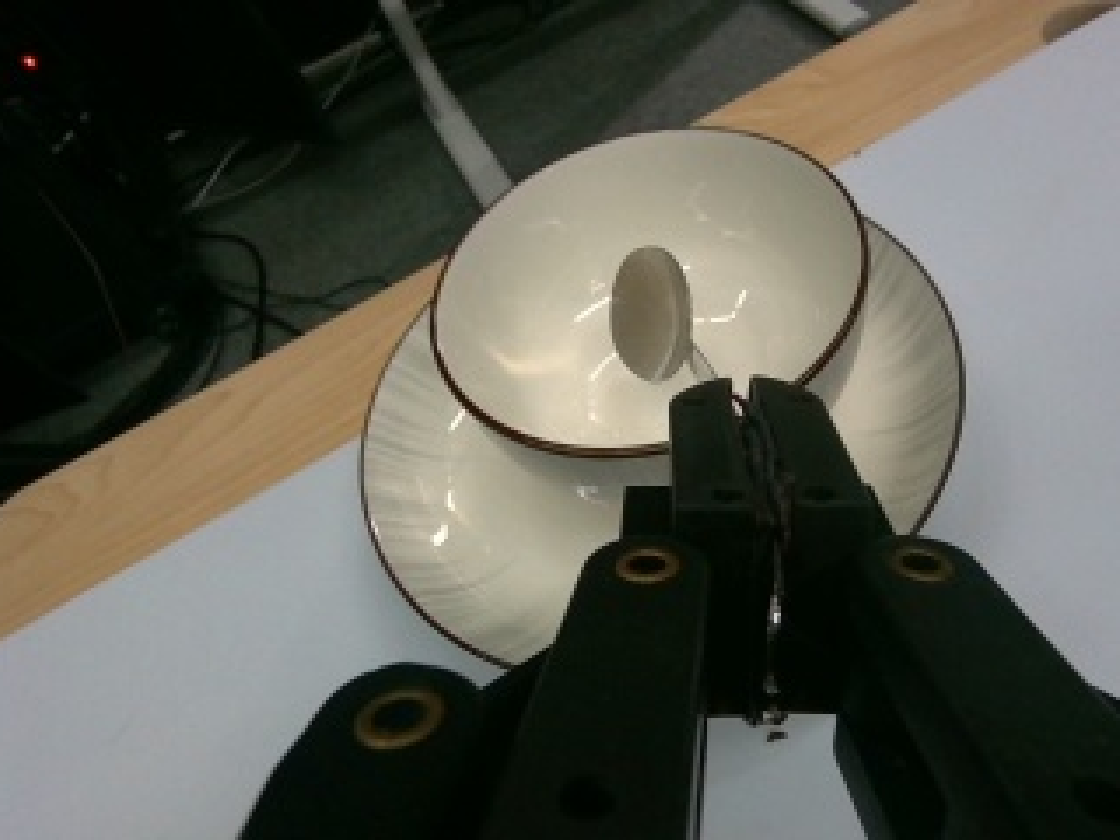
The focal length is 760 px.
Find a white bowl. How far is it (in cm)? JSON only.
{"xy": [712, 194], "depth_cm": 22.7}
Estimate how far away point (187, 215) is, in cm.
154.3
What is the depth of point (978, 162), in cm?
29.2
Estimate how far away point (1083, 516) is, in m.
0.208
